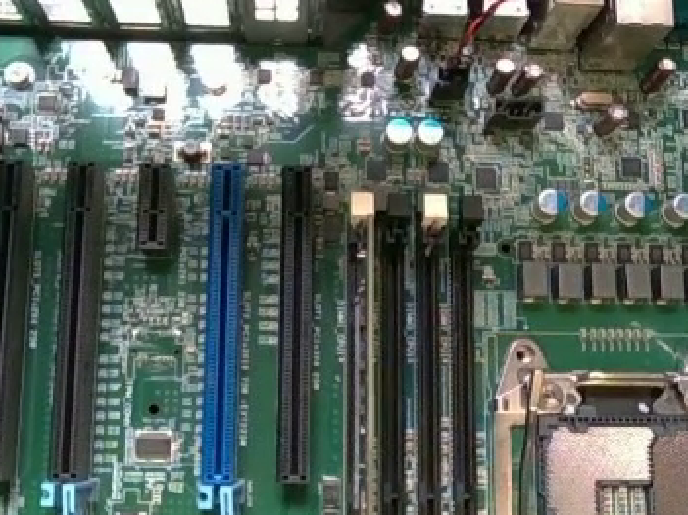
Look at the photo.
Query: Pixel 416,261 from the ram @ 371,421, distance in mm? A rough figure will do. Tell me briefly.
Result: It's about 53 mm.
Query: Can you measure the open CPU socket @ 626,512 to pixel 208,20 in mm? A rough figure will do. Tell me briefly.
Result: Around 189 mm.
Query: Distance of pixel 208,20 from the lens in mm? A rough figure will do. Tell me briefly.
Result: I'd say 233 mm.
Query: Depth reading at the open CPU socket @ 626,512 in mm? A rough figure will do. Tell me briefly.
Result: Maybe 217 mm.
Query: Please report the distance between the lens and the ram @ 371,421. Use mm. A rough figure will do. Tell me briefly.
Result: Maybe 199 mm.
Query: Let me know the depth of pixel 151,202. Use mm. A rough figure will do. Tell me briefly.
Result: Roughly 222 mm.
